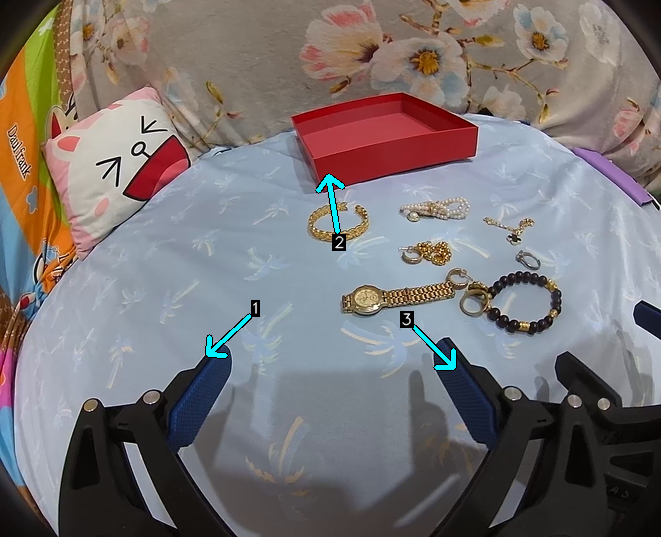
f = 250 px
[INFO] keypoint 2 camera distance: 293 millimetres
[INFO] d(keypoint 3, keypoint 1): 104 millimetres
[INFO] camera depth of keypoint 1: 97 millimetres
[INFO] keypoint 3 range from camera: 90 millimetres
